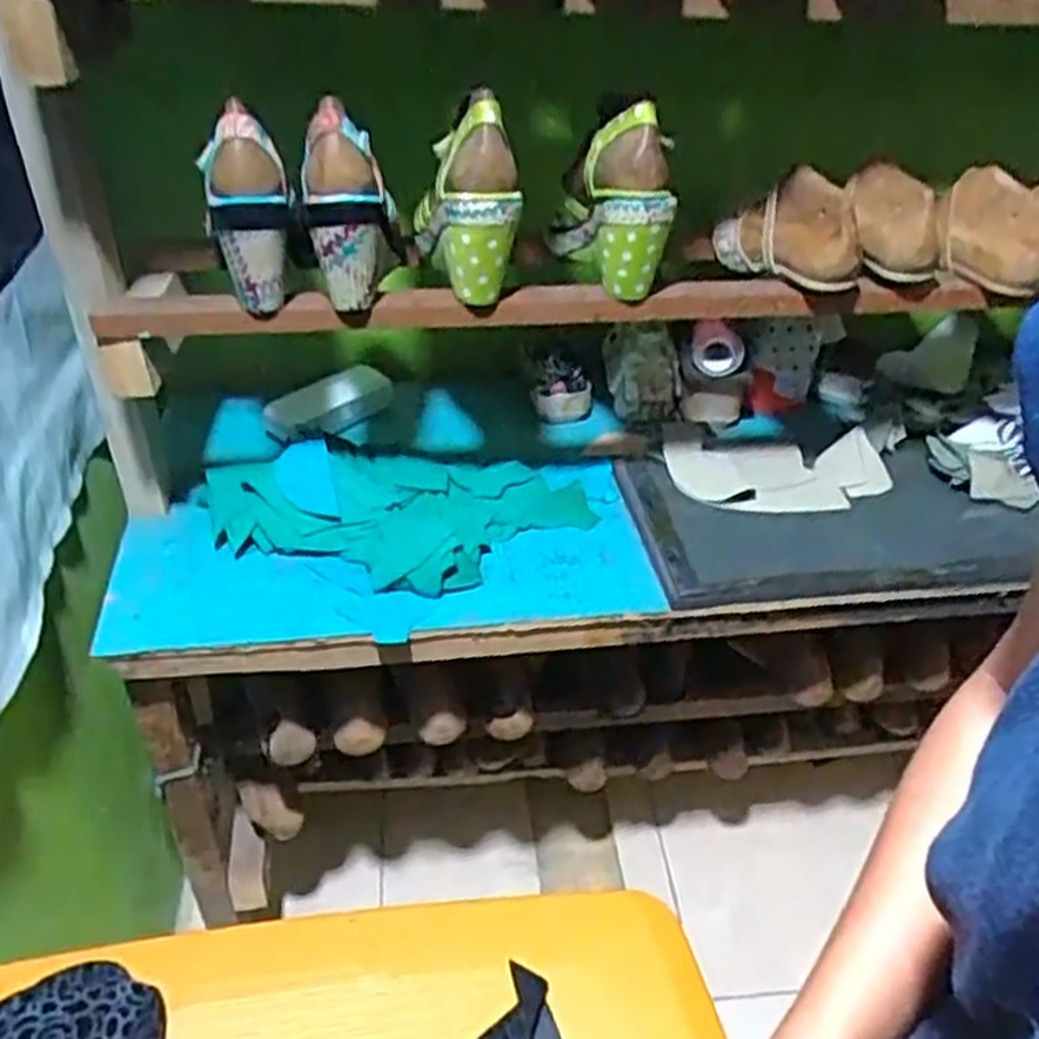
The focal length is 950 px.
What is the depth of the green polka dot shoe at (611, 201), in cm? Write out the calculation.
Opposite edges: (650, 99), (592, 278)
True size across the view ≈ 16.4 cm
Size in the image = √((650 − 592)² + (278 − 99)²) = 188 px
Distance = focal length × true size / size in the image = 950 × 16.4 / 188 = 82.9 cm
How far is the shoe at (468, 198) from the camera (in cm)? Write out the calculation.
Opposite edges: (497, 101), (451, 288)
True size across the view ≈ 15.9 cm
Size in the image = √((497 − 451)² + (288 − 101)²) = 193 px
Distance = focal length × true size / size in the image = 950 × 15.9 / 193 = 78.3 cm
